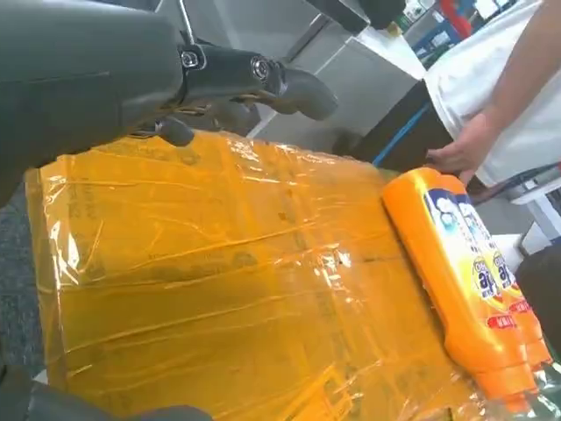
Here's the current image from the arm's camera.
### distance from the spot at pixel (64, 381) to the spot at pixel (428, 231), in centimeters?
40.6 cm

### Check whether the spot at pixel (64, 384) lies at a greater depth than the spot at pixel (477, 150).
no

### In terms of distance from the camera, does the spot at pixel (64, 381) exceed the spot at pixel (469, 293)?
no

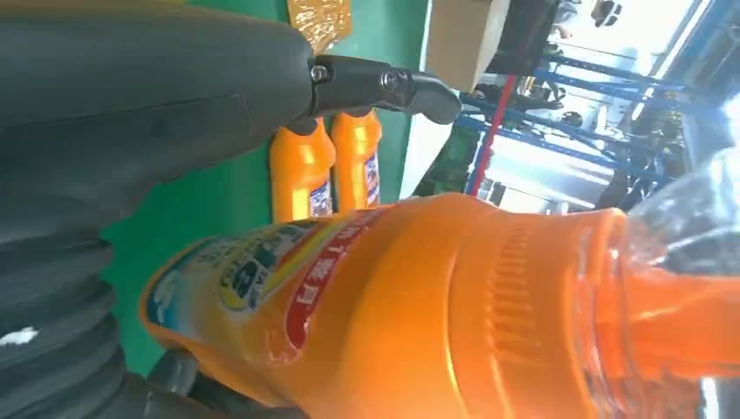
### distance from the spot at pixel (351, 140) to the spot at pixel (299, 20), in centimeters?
17.8 cm

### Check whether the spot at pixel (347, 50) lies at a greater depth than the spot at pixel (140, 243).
yes

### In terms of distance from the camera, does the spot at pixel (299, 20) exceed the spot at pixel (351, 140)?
no

